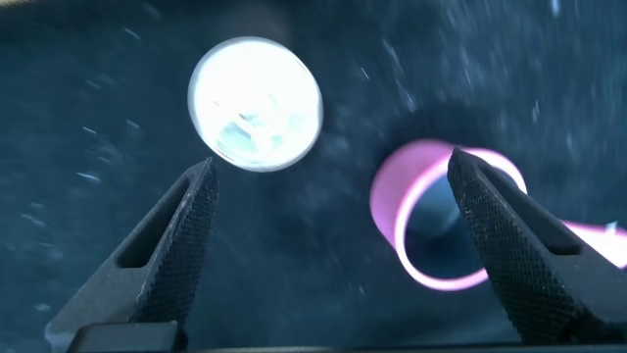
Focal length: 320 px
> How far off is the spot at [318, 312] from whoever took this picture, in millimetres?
253 mm
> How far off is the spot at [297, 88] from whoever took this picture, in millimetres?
168 mm
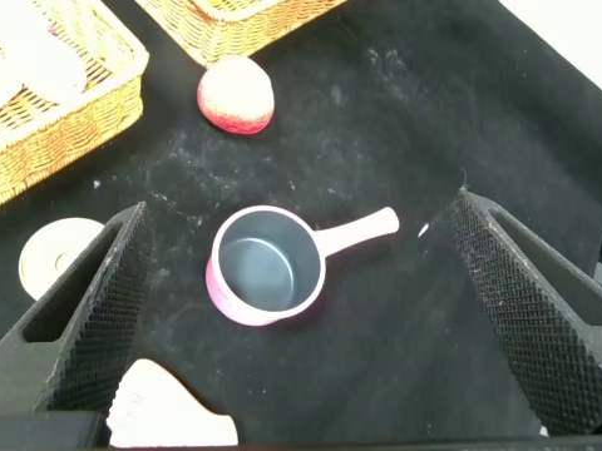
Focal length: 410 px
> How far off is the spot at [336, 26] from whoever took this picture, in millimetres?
525 mm
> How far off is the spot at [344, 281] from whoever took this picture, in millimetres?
378 mm
